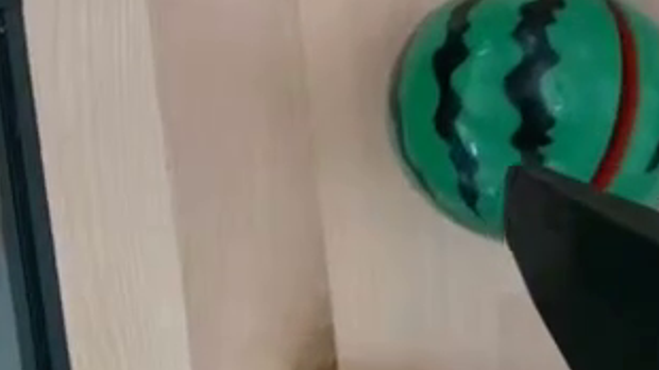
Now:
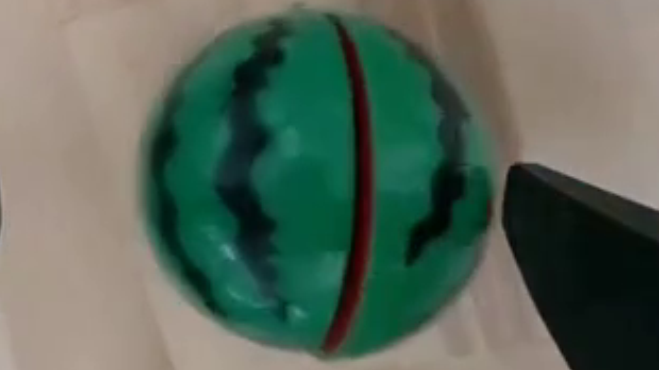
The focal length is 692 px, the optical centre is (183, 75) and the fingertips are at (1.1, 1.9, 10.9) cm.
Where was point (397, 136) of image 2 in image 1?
[646, 81]
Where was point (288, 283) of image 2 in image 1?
[552, 167]
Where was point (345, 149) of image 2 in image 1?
[614, 79]
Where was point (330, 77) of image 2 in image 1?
[604, 24]
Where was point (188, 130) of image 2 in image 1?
[478, 46]
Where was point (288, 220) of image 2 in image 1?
[564, 120]
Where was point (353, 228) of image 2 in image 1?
[612, 137]
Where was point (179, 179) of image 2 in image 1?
[466, 82]
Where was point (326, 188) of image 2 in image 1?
[597, 104]
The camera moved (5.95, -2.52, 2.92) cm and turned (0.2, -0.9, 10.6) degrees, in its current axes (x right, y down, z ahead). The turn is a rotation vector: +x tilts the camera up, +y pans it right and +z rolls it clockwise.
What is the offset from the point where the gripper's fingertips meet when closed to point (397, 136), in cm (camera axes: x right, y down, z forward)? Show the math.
Match in image 1: (646, 81)
Lens distortion: small
Corrected for the turn = (646, 81) rotated by (-0.2, 0.9, -10.6) degrees = (655, -4)
Shift in x = 655 - 397 = 258 px
Pixels from centre = 655 - 183 = 472 px
Depth = (focal length · move right - pixels from centre · move ahead) / shift = (692 · 5.95 - 472 · 2.92) / 258 = (4117.4 - 1378.24) / 258 = 2739.16 / 258 = 10.6 cm
Right of the camera = (x - centre x) · depth / focal length = (397 - 183) · 10.6 / 692 = 3.3 cm
Down from the camera = (y - centre y) · depth / focal length = (136 - 75) · 10.6 / 692 = 0.9 cm
From the fingertips = (right, down, depth) - fingertips = (3.3, 0.9, 10.6) - (1.1, 1.9, 10.9) = (2.2, -1.0, -0.3) cm
Is that point where the fingertips would close? maybe
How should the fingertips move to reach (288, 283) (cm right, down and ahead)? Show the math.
Match in image 1: (552, 167)
Lens distortion: small
Corrected for the turn = (552, 167) rotated by (-0.2, 0.9, -10.6) degrees = (577, 99)
Shift in x = 577 - 288 = 289 px
Pixels from centre = 577 - 183 = 394 px
Depth = (focal length · move right - pixels from centre · move ahead) / shift = (692 · 5.95 - 394 · 2.92) / 289 = (4117.4 - 1150.48) / 289 = 2966.92 / 289 = 10.3 cm
Right of the camera = (x - centre x) · depth / focal length = (288 - 183) · 10.3 / 692 = 1.6 cm
Down from the camera = (y - centre y) · depth / focal length = (283 - 75) · 10.3 / 692 = 3.1 cm
From the fingertips = (right, down, depth) - fingertips = (1.6, 3.1, 10.3) - (1.1, 1.9, 10.9) = (0.5, 1.2, -0.6) cm
Is that point where the fingertips would close? yes
